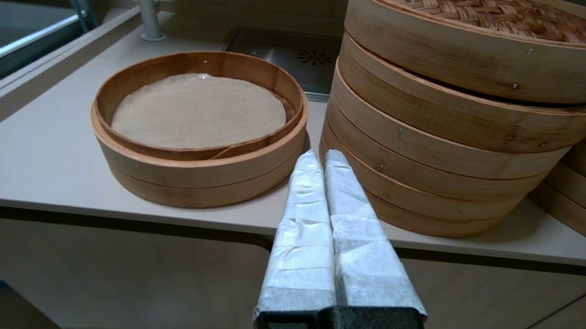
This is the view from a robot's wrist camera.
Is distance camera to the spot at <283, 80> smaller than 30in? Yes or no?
yes

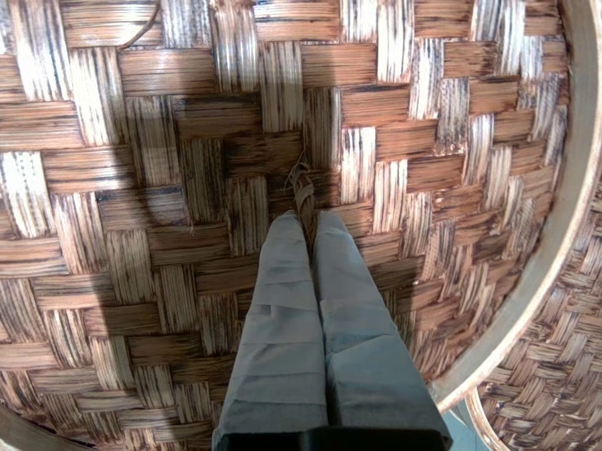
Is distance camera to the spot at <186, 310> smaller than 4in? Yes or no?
no

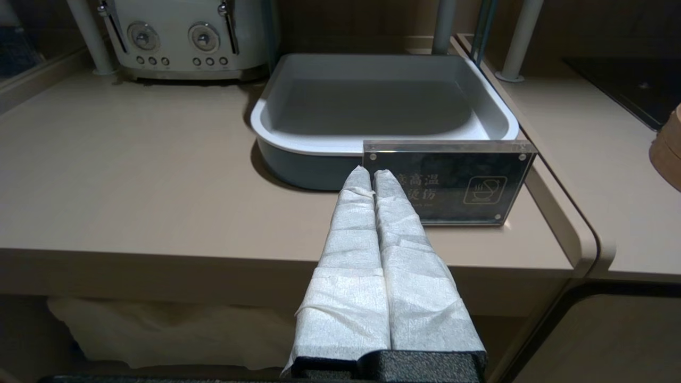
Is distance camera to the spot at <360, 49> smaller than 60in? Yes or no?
yes

